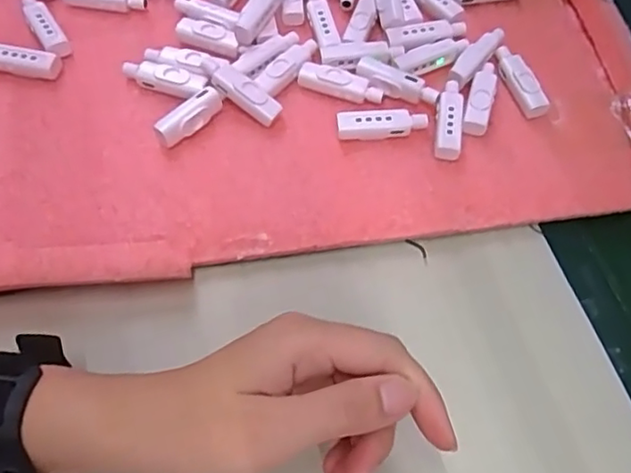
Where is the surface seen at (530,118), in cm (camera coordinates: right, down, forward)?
(14.0, -7.7, 38.8)

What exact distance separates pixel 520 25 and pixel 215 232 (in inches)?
10.60

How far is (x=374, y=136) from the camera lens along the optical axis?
0.38m

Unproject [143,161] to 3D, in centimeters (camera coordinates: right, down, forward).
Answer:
(-10.3, -4.5, 36.8)

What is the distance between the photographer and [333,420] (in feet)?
0.75

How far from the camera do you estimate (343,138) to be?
37.4 cm

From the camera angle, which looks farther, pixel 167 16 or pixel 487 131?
pixel 167 16

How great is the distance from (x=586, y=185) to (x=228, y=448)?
26.7cm

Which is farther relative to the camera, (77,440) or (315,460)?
(315,460)

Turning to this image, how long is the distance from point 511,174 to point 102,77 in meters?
0.27

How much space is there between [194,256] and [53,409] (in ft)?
0.37

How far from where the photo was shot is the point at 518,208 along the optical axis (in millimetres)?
358

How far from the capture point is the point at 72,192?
0.35m

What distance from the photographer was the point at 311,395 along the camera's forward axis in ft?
0.77

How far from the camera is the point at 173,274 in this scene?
0.32 metres

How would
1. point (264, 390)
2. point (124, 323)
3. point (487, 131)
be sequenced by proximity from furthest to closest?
1. point (487, 131)
2. point (124, 323)
3. point (264, 390)

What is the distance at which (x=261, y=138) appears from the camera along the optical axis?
37.9cm

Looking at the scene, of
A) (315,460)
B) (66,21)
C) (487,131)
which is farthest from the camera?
(66,21)

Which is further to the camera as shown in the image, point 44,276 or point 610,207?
point 610,207

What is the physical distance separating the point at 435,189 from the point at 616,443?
168mm

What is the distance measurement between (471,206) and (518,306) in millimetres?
65

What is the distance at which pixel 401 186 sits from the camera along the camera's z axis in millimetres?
361

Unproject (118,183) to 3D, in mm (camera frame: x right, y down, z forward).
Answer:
(-116, -31, 360)
